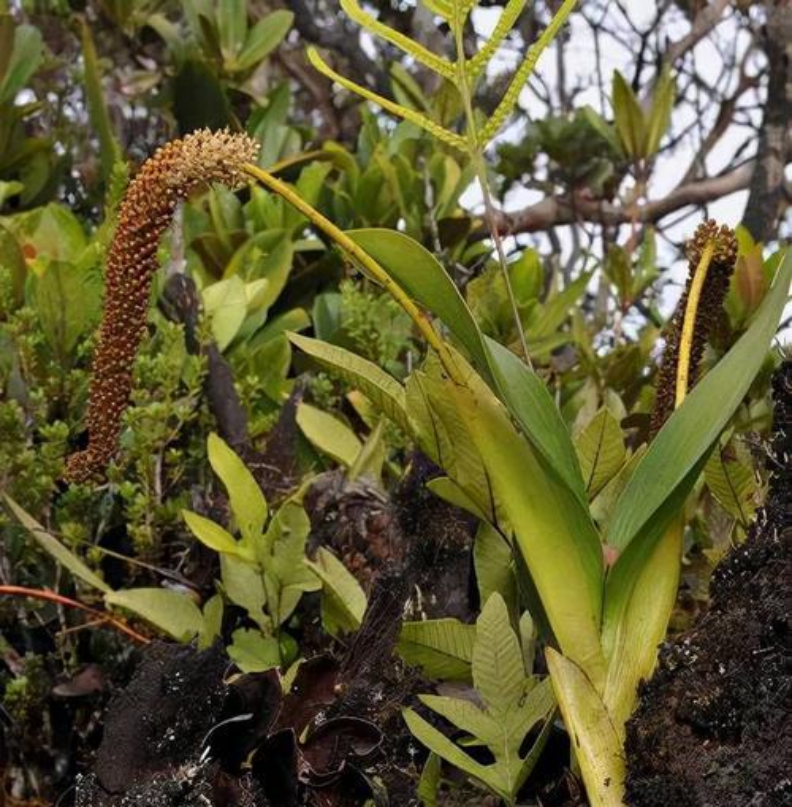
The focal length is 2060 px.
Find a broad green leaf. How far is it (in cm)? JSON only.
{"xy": [544, 528], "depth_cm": 78.3}
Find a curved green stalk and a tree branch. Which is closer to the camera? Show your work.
Curved green stalk: pixel (358, 260), depth ≈ 79.4 cm
Tree branch: pixel (615, 211), depth ≈ 202.2 cm
Depths: 79.4 < 202.2
Closer: curved green stalk
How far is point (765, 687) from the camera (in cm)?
73.7
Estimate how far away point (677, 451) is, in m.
0.776
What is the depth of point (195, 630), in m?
0.955
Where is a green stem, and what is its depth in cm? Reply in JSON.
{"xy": [482, 173], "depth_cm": 77.7}
